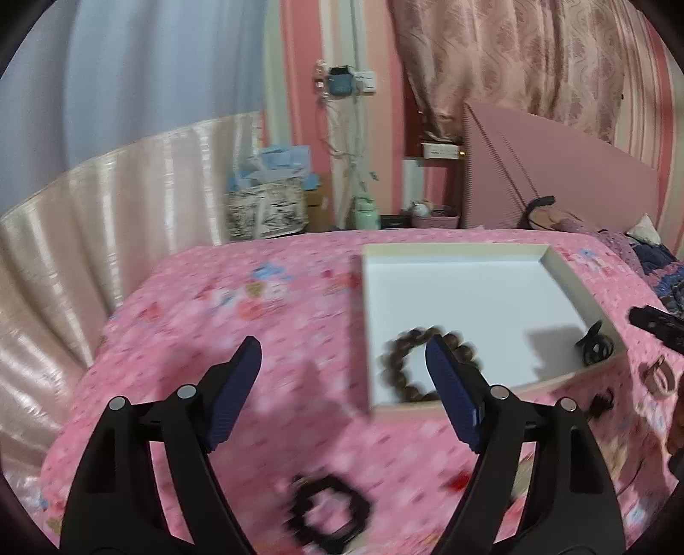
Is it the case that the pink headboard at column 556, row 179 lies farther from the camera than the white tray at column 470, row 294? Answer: Yes
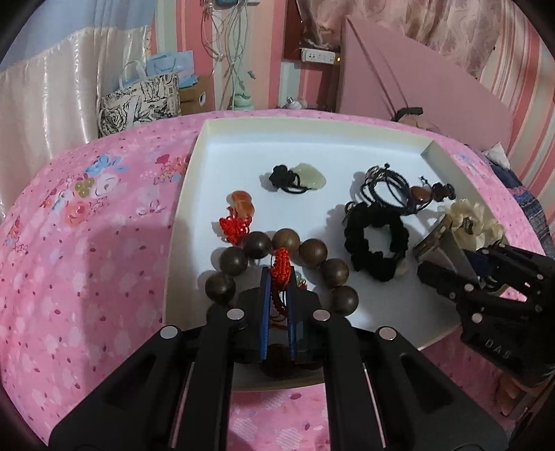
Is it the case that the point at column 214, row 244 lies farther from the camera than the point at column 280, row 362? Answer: Yes
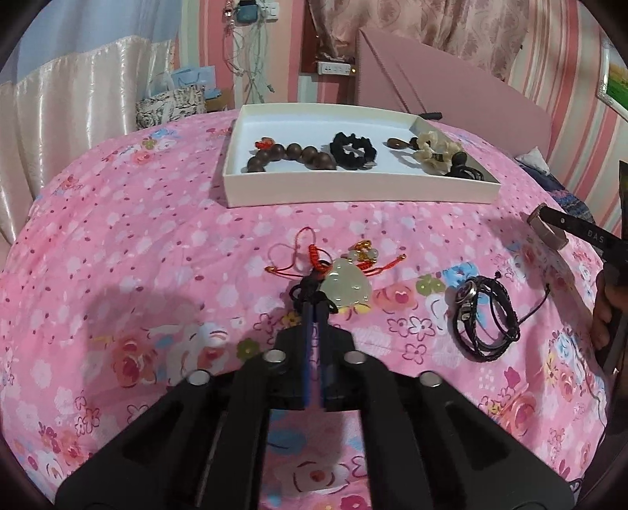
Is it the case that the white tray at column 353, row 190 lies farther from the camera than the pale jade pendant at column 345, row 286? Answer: Yes
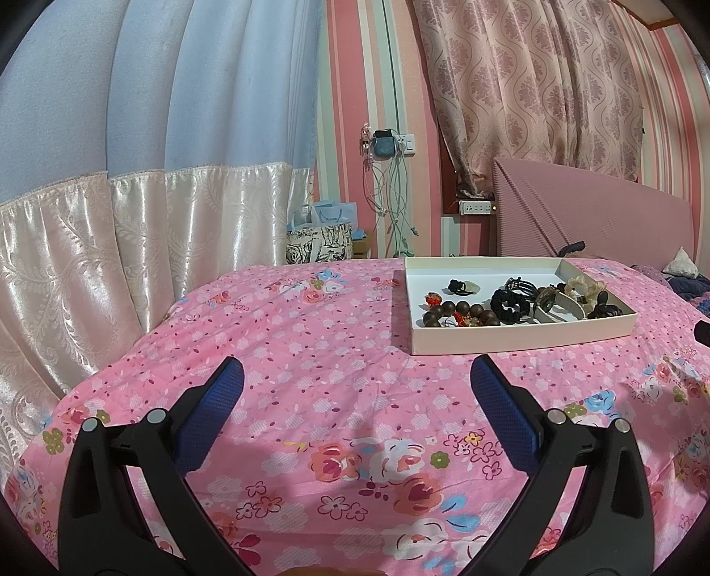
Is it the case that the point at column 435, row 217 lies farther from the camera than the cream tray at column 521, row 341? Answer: Yes
